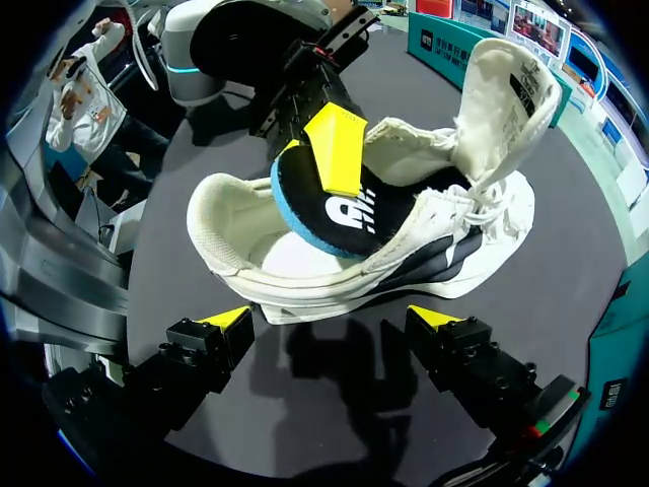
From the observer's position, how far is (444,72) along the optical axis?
1.077ft

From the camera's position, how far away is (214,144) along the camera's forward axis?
295 mm

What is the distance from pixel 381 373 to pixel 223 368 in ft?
0.41

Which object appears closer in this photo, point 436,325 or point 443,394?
point 436,325

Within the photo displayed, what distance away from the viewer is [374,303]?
16.9 centimetres

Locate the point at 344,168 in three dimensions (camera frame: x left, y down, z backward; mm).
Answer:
(-6, -28, -90)

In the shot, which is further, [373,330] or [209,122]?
[209,122]

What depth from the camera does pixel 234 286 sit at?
9.9cm

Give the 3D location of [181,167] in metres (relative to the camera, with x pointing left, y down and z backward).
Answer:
(0.247, -0.109, -0.284)

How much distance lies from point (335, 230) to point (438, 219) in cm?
4.6

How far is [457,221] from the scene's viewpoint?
0.10m

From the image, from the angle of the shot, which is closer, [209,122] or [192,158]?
[192,158]

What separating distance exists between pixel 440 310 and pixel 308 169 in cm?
15.5

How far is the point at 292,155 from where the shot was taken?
0.09 m

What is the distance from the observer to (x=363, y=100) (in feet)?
0.98

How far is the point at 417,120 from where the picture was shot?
266 millimetres

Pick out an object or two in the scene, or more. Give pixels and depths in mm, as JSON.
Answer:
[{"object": "insole", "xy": [327, 217], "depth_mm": 86}]

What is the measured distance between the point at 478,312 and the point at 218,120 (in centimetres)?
48.6
